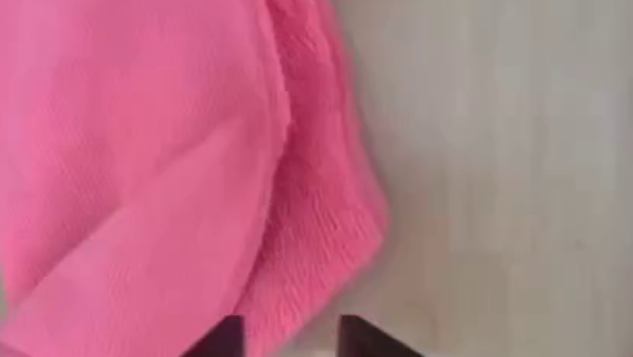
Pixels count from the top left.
Which direction and how far sideways to align the fingertips with the pink towel at (184, 206)? Use a full sentence.
Answer: To line the gripper up with the pink towel at (184, 206), it needs to move 3.2 cm left.
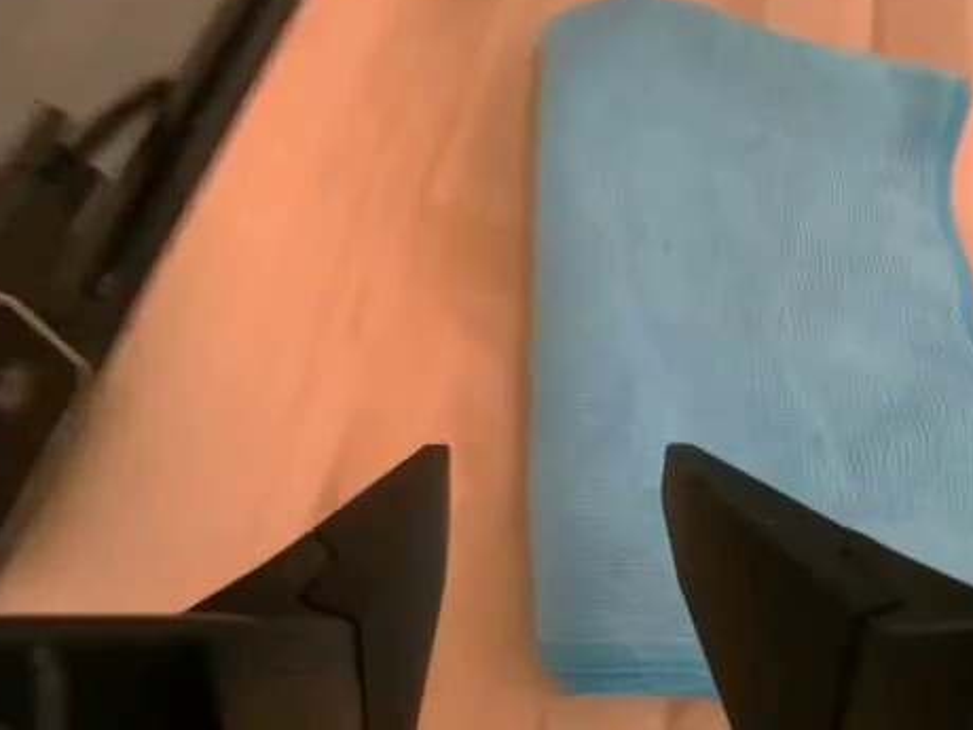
Which direction and how far sideways to align the fingertips with the blue towel at (758, 329)? Use a full sentence.
Answer: To line the gripper up with the blue towel at (758, 329), it needs to move 6.7 cm right.
